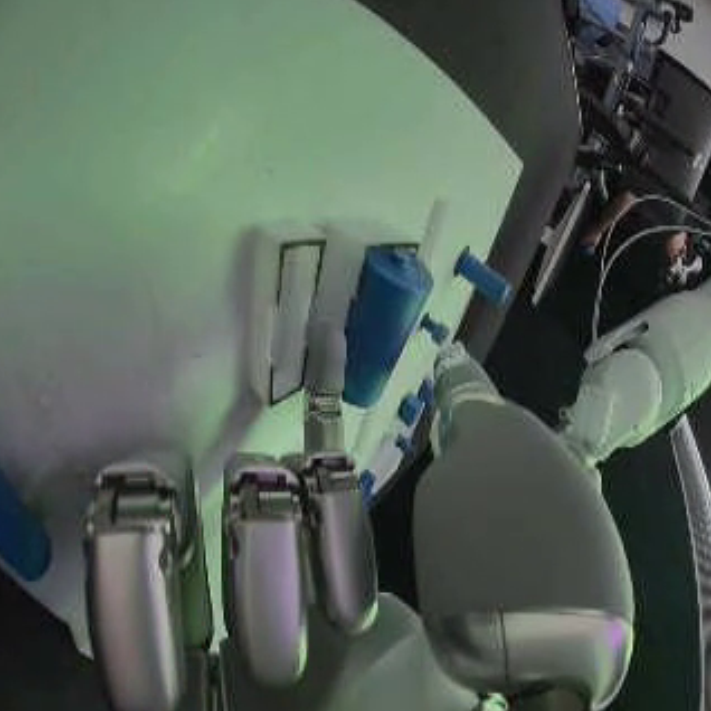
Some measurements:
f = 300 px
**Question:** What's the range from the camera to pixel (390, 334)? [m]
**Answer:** 0.127

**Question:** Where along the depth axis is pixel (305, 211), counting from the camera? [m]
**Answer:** 0.103

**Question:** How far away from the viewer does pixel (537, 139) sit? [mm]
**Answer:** 255

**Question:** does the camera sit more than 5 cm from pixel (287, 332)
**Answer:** yes

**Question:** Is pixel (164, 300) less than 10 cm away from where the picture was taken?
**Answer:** yes

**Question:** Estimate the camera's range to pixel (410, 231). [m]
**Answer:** 0.158

